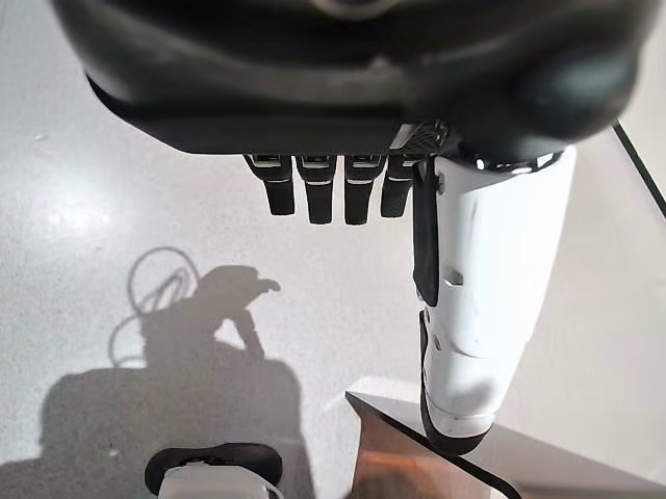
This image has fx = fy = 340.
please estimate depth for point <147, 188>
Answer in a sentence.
In this image, the depth of point <147, 188> is roughly 58.3 centimetres.

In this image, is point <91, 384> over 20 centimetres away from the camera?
Yes.

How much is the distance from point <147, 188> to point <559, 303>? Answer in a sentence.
The straight-line distance between point <147, 188> and point <559, 303> is 96.2 centimetres.

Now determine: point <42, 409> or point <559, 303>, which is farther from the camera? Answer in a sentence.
Between point <42, 409> and point <559, 303>, the greater distance from the camera belongs to point <559, 303>.

